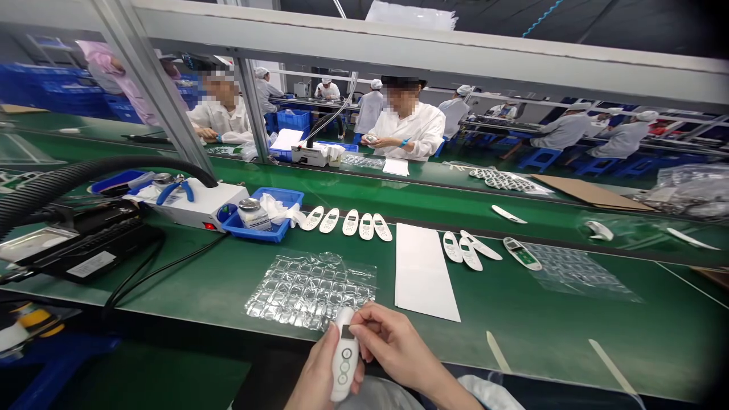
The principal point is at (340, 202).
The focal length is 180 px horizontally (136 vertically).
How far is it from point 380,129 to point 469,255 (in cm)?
104.2

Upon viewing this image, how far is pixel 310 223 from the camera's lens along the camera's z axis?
1.641ft

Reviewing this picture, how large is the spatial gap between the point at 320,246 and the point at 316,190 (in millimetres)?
703

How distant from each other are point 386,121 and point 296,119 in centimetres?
230.9

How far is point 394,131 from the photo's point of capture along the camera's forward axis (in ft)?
3.40

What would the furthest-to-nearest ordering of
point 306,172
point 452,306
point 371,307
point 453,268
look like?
point 306,172 > point 453,268 > point 452,306 > point 371,307

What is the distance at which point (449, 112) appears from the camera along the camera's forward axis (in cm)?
267.4

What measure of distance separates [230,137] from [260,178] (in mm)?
463

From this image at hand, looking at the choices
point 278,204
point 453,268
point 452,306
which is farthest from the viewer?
point 278,204

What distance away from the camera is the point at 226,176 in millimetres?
1384

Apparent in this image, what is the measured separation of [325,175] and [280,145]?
294mm

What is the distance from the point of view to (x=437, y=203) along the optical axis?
0.76 metres

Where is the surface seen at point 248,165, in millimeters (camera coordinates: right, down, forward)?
(-447, -237, 866)

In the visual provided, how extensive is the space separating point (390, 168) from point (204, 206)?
80.1 centimetres

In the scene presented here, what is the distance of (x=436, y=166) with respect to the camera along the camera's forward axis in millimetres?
1114

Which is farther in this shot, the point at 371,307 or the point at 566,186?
the point at 566,186

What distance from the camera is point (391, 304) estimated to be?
343mm

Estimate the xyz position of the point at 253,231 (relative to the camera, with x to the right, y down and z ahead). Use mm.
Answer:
(-199, 88, 409)

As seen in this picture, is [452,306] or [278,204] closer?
[452,306]

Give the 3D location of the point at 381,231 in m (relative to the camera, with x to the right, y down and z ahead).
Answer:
(0.117, 0.110, 0.506)

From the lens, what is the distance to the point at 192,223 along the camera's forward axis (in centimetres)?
43.2

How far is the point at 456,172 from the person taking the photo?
39.85 inches
